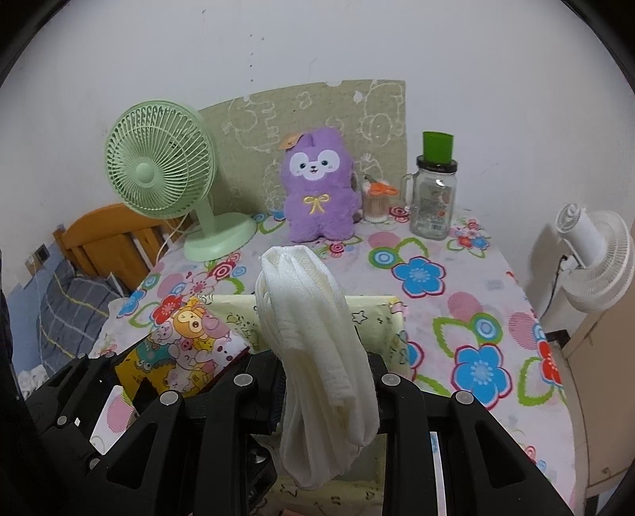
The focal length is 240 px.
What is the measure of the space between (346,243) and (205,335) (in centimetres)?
33.8

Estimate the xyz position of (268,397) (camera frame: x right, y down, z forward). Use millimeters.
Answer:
(-15, 41, 72)

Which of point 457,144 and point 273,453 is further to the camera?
point 457,144

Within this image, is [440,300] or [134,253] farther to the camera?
[134,253]

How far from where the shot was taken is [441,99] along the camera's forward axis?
0.350 m

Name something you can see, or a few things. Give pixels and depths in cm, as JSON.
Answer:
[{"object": "folded white cloth", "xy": [314, 337], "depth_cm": 6.5}]

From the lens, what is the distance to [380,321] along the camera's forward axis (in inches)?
7.91

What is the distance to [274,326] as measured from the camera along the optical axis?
76 millimetres

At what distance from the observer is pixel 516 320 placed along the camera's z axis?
9.55 inches

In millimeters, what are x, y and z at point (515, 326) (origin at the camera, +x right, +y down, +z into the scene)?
(265, 72, 238)

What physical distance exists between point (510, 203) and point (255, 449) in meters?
0.682

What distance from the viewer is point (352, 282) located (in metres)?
0.351

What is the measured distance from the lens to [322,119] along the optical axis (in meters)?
0.423

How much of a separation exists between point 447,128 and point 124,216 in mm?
904

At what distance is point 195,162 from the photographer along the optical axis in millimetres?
307

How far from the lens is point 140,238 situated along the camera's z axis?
63.8cm

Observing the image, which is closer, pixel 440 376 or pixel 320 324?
pixel 320 324

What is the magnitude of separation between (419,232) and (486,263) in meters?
0.135
